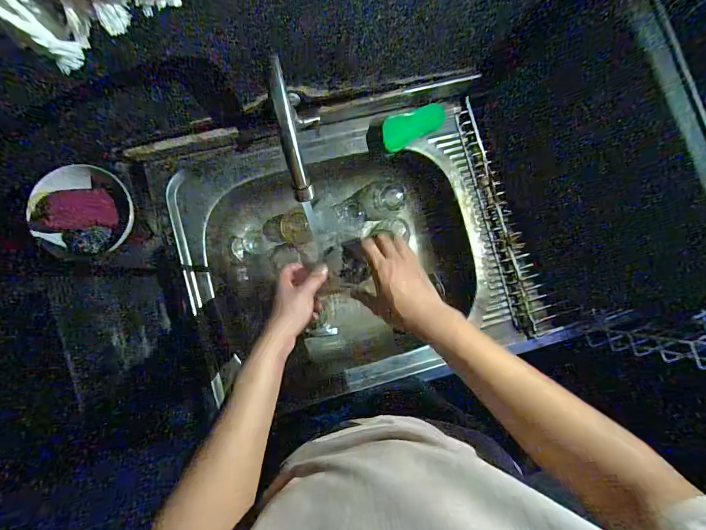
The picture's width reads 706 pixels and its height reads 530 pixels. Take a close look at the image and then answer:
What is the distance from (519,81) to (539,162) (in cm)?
13.3

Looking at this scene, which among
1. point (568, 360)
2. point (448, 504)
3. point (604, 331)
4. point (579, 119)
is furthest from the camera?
point (568, 360)

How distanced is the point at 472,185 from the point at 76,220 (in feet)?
2.19

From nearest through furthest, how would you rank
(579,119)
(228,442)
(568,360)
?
(228,442) → (579,119) → (568,360)

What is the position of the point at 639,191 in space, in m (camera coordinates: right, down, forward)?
(0.376, -0.097, 0.502)

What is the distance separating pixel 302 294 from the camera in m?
0.52

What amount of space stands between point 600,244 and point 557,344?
0.21 meters

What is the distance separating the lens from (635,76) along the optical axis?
463 mm

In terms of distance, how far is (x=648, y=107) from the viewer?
0.46m

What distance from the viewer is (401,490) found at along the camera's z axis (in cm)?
30.2

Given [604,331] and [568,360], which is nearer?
[604,331]

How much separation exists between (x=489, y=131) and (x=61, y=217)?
72.0 cm

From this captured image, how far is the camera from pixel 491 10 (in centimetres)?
60.0

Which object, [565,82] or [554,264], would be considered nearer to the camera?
[565,82]

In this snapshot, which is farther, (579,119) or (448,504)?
(579,119)

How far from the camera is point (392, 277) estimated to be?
490 mm

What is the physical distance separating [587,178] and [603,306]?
0.667 feet

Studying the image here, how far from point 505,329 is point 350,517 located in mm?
510

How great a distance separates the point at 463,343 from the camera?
437mm

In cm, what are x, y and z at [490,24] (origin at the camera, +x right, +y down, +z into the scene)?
(21.9, -38.4, 61.0)

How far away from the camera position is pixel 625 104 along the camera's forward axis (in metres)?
0.49

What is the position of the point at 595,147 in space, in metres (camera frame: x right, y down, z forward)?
(0.347, -0.168, 0.548)

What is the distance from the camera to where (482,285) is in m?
0.70
